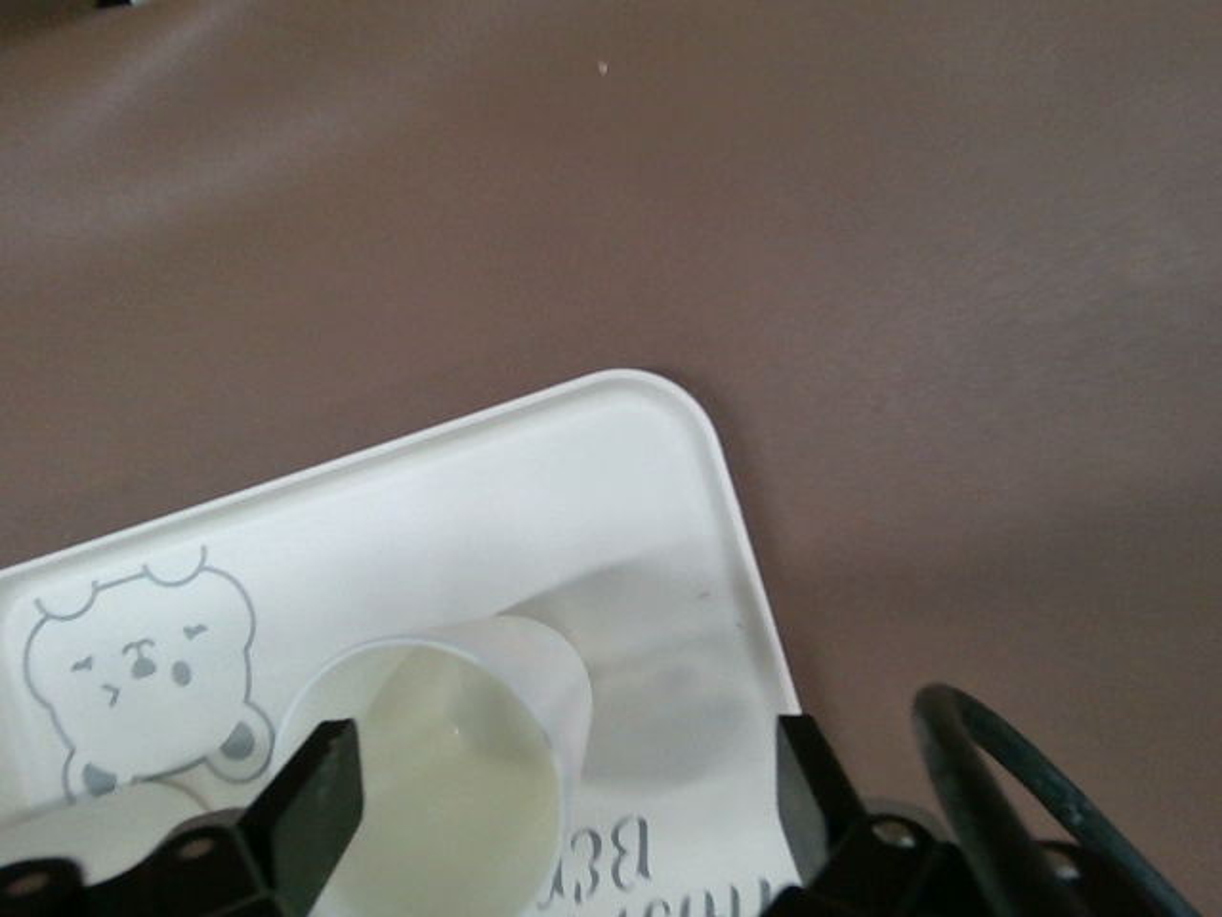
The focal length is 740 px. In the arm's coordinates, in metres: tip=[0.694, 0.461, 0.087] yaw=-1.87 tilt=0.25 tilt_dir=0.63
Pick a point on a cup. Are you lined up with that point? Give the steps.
Cup: pixel (449, 763)
Going straight down, the gripper lands at: (634, 642)
Error right in the image ≈ -0.055 m
Error up in the image ≈ -0.034 m
Image right, in the arm's axes = (cos(yaw), sin(yaw)) = (cos(-1.87), sin(-1.87)) = (-0.295, -0.956)
Image up, in the arm's axes = (-sin(yaw), cos(yaw)) = (0.956, -0.295)
Move = error right * image right + error up * image up = -0.055 * (-0.295, -0.956) + (-0.034) * (0.956, -0.295) = (-0.016, 0.063) m
Goal = tip + move = (0.694, 0.461) + (-0.016, 0.063) = (0.678, 0.524) m
Distance to move = sqrt((-0.016)^2 + 0.063^2) = 0.065 m
Lined up (within 0.02 m)? 0.065 >= 0.02, so no
